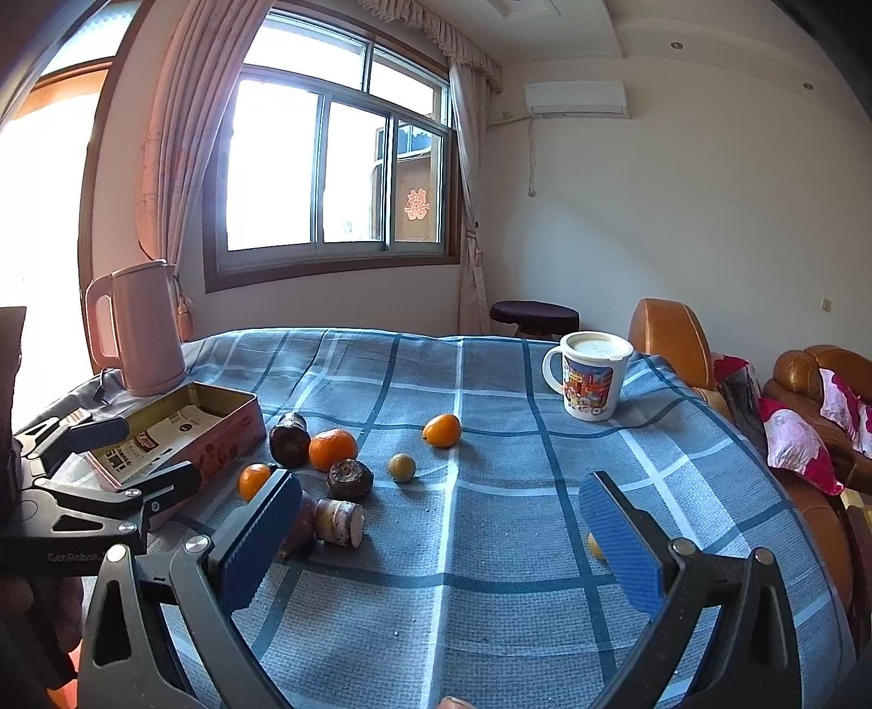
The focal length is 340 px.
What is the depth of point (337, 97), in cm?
126.0
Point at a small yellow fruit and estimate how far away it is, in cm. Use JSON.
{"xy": [443, 429], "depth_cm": 34.4}
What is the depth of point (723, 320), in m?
1.717
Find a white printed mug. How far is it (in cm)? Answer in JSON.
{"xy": [594, 358], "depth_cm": 36.5}
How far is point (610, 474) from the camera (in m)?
0.302
